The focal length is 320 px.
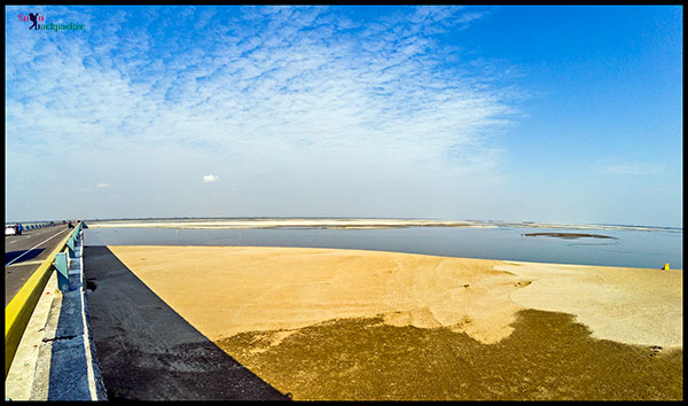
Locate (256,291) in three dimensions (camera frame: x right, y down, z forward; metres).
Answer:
(-3.32, 3.36, 12.12)

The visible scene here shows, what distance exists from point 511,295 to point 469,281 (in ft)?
7.17

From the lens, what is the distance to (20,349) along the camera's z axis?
4871mm

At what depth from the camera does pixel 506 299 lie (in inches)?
455

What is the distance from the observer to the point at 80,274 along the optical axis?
9.47 m

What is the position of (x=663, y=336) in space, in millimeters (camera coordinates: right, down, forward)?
(8030, 3359, 8055)

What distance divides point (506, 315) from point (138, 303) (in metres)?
11.7

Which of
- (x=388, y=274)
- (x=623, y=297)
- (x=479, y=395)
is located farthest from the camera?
(x=388, y=274)

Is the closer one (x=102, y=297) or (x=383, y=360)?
(x=383, y=360)

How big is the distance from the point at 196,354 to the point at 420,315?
6151 mm

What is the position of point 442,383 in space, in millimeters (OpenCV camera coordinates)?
(1792, 3301, 5855)

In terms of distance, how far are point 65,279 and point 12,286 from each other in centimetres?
607

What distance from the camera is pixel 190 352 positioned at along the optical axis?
6.99 m

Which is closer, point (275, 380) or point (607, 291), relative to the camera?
point (275, 380)

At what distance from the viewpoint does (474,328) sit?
8.69 m

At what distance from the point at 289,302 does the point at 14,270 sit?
1381cm

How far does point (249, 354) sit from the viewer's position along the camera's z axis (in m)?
7.00

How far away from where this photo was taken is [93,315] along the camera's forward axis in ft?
29.7

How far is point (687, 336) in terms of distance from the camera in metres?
6.51

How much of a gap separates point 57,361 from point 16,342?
1.18 m

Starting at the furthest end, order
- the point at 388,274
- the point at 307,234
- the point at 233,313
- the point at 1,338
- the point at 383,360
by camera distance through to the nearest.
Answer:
the point at 307,234, the point at 388,274, the point at 233,313, the point at 383,360, the point at 1,338

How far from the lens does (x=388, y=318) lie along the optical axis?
373 inches

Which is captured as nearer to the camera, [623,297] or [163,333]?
[163,333]
